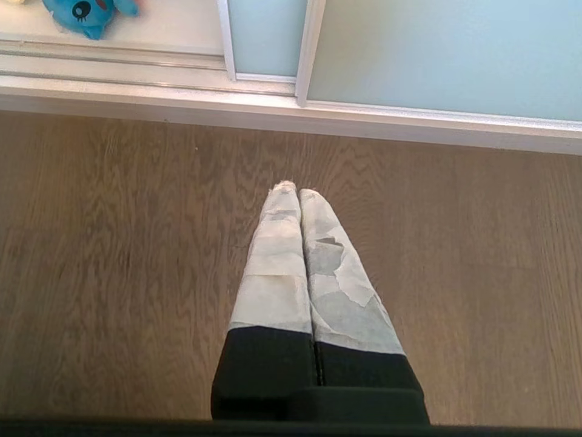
Q1. Let me know the depth of the spot at (325, 132).
A: 75.2 cm
B: 46.6 cm
A1. A

Q2. Let me know the depth of the spot at (74, 179).
A: 33.1 cm
B: 68.9 cm
C: 143.2 cm
D: 297.6 cm
A2. B

Q3. Let me know the depth of the spot at (57, 21).
A: 113.4 cm
B: 63.1 cm
C: 35.1 cm
A3. B

Q4. Let me know the depth of the spot at (391, 74).
A: 59.8 cm
B: 36.9 cm
A4. A

Q5. Let me know the depth of the spot at (1, 90).
A: 32.9 cm
B: 65.5 cm
A5. B

Q6. Let me know the depth of the spot at (230, 229).
A: 69.7 cm
B: 100.0 cm
C: 143.3 cm
D: 48.6 cm
A6. A

Q7. Depth reading at the spot at (447, 221)?
A: 39.6 cm
B: 75.1 cm
A7. B

